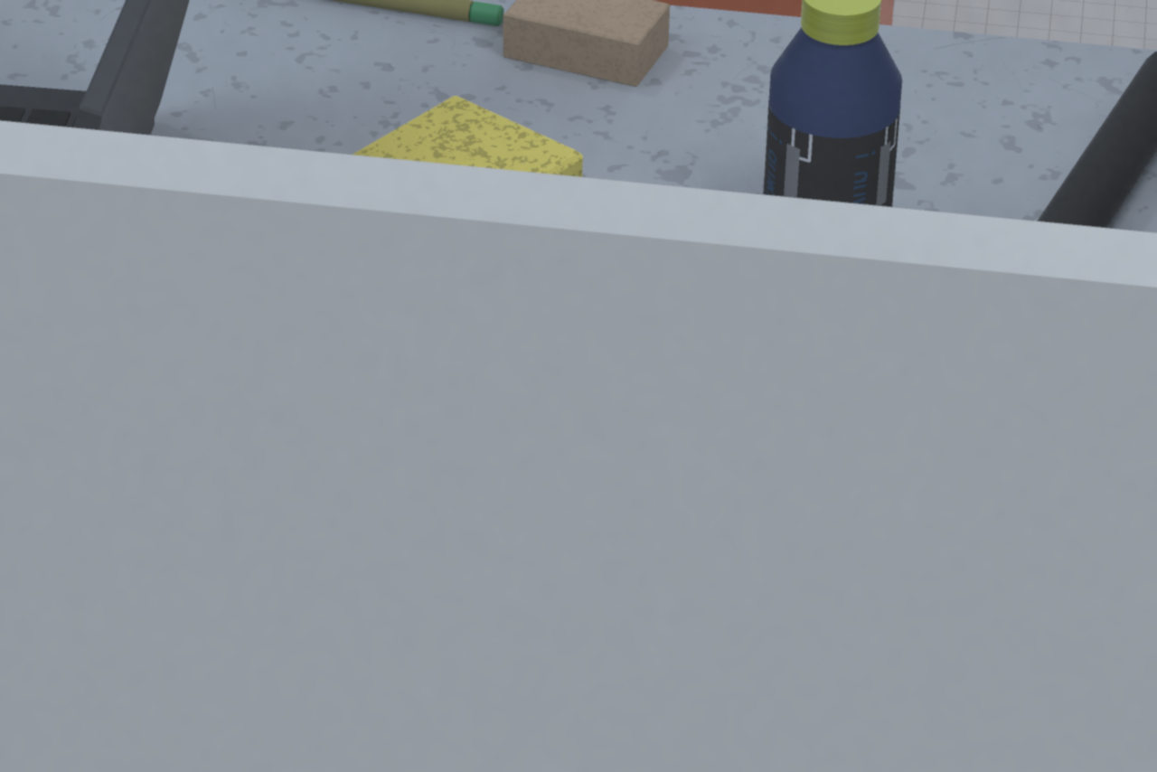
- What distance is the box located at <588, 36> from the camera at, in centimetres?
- 163 centimetres
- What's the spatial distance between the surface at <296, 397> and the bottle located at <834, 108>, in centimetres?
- 69 centimetres
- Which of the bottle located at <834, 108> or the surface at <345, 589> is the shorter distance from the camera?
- the surface at <345, 589>
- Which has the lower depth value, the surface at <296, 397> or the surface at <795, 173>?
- the surface at <296, 397>
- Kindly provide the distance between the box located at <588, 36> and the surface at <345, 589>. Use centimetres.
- 82 centimetres
